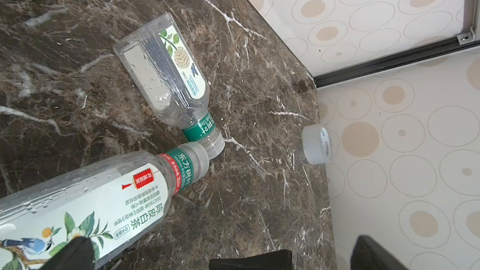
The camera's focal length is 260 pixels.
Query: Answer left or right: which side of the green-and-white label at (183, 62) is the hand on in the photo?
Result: right
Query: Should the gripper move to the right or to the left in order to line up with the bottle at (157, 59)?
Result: left
